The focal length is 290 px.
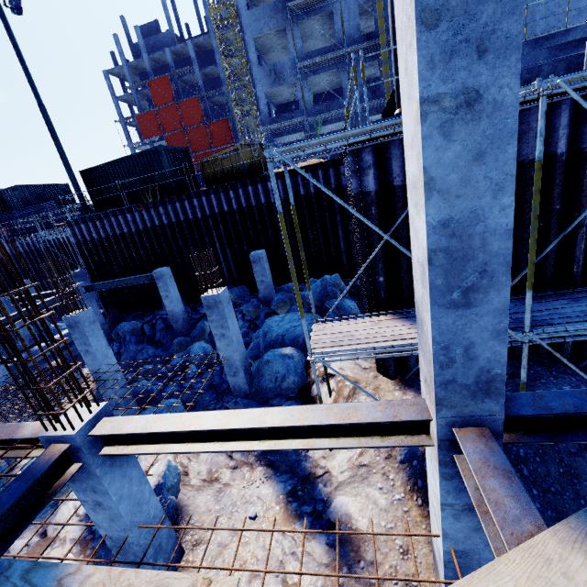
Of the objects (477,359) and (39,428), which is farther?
(39,428)

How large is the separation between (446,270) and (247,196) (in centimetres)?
1370

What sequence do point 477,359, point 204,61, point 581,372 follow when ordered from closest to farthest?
point 477,359, point 581,372, point 204,61

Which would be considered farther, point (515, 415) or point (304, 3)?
point (304, 3)

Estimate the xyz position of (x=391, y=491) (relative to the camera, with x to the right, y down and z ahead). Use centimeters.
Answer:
(189, 382, 568)

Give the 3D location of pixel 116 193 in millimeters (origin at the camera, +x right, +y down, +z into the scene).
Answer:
(-9595, -5380, 15867)

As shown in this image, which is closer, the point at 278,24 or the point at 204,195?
the point at 204,195

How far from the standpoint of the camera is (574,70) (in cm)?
618

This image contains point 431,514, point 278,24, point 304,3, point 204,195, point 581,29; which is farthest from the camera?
point 278,24

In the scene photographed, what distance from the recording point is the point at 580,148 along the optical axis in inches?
220

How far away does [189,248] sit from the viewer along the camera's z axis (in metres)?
16.2

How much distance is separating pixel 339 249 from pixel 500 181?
42.7ft

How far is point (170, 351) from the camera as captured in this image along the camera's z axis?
1477cm

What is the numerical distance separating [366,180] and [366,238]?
4.22 ft

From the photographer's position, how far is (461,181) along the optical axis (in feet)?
6.97

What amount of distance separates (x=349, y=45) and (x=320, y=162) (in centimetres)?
1851

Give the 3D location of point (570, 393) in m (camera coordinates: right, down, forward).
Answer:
(2.84, 1.03, 3.02)

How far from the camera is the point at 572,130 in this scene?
219 inches

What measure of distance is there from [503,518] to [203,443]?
3261 millimetres

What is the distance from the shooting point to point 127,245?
1667 cm

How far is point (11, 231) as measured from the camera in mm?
31062

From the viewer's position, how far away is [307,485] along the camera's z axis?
259 inches

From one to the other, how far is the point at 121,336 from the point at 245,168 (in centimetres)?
1165
